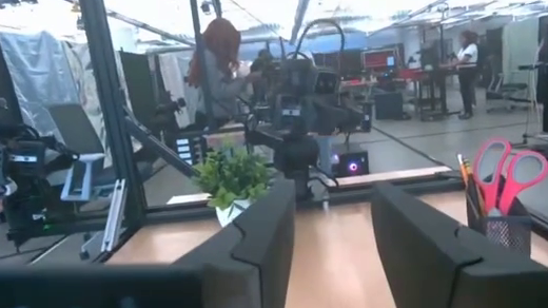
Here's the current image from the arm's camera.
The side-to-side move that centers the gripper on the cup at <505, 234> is 232 millimeters right.
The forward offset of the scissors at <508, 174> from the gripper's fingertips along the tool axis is 298 millimeters.
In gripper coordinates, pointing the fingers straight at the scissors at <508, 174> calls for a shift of 255 millimeters right and 127 millimeters down.
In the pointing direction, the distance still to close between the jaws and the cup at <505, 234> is 244 millimeters.
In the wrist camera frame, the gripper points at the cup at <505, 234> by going down.
